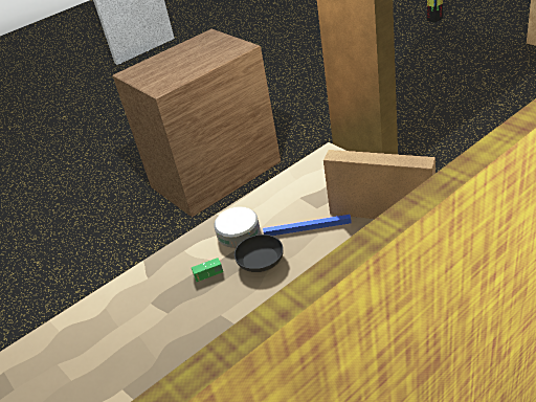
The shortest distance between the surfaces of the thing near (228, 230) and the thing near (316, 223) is 7 millimetres.
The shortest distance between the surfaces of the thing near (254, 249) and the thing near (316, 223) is 22 millimetres.
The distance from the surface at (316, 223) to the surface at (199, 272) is 238 millimetres.
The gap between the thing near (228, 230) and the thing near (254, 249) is 7 millimetres.
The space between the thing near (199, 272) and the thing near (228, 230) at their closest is 45 millimetres.
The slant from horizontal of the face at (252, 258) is 0°.
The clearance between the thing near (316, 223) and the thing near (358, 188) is 8 millimetres.
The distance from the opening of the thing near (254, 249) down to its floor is 19 millimetres.
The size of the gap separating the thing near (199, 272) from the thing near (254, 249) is 26 millimetres.
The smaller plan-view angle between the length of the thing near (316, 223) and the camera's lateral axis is 3°.
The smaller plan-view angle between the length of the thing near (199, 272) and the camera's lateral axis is 20°.
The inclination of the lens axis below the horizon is 38°.
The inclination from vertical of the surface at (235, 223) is 90°.
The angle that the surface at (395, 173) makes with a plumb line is 0°.
